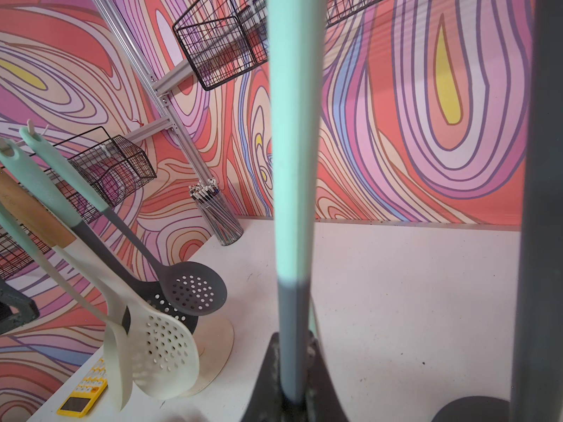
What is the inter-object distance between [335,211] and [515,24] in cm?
45.0

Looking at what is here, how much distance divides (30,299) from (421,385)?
0.411 m

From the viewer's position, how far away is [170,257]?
0.805 m

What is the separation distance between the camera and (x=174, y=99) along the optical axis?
759 mm

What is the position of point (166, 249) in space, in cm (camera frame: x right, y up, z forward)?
(-37.8, -11.8, 79.6)

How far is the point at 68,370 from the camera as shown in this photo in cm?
62.3

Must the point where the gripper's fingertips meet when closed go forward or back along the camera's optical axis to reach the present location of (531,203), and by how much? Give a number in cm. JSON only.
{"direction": "back", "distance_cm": 2.4}

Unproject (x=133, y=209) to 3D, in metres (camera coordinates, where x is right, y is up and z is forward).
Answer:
(-0.442, 0.003, 0.727)

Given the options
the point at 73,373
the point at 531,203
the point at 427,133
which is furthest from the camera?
the point at 73,373

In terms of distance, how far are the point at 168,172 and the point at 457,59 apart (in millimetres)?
789

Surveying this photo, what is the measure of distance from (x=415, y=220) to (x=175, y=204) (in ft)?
2.382

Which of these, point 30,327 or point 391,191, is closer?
point 391,191

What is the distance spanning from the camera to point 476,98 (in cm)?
35.5

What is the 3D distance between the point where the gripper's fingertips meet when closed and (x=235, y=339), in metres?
0.412

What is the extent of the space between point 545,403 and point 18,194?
1.453ft

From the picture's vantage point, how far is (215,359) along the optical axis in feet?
1.427

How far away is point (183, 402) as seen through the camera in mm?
401

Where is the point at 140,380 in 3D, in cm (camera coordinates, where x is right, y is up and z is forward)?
(-19.1, -21.5, 32.9)

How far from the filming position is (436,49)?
0.352 metres

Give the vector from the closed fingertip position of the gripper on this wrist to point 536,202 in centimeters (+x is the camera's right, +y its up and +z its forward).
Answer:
(7.5, 5.3, -2.5)

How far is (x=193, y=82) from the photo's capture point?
67.8 cm

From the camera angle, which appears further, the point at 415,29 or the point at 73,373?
the point at 73,373

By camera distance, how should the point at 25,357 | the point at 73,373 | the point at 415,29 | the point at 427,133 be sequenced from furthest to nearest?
the point at 73,373, the point at 25,357, the point at 427,133, the point at 415,29

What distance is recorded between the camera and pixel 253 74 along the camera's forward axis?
56.2 cm

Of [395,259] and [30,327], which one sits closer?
[395,259]

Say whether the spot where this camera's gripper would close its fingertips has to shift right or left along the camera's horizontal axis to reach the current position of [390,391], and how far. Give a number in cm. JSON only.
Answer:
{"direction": "right", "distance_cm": 13.4}

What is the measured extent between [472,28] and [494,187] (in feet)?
0.790
